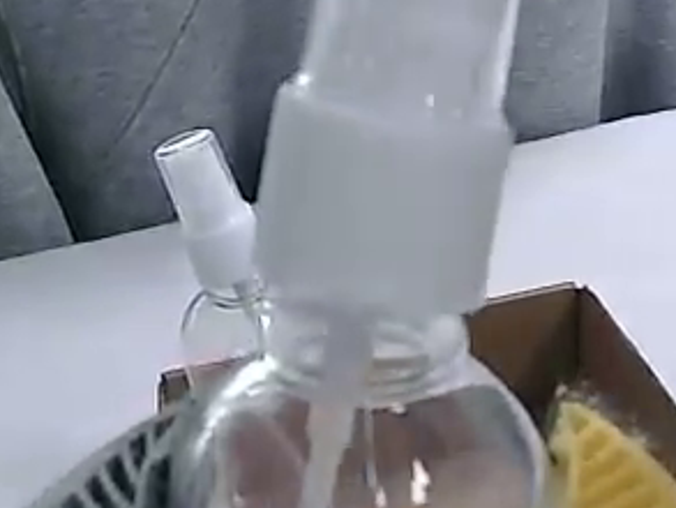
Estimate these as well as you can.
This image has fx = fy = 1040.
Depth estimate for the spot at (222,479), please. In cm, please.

13.0 cm

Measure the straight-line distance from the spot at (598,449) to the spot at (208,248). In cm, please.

20.1 cm

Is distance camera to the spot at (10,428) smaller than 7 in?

no

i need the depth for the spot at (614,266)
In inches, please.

18.1 in

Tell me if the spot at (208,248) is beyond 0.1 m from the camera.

yes

